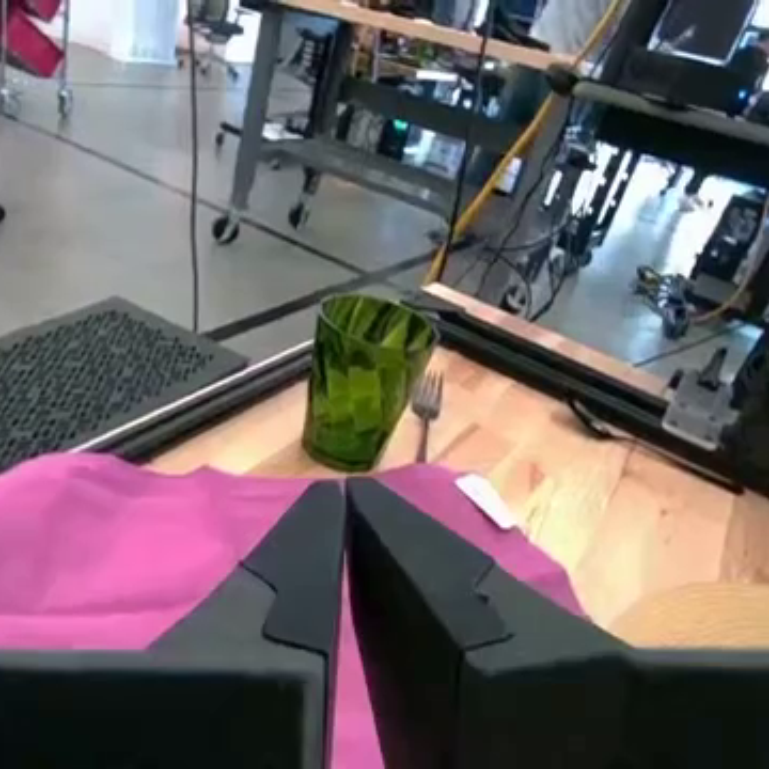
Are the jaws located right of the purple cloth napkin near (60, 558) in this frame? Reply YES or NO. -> YES
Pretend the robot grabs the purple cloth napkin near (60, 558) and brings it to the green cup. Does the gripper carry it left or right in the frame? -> right
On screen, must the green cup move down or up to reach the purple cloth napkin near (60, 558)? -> down
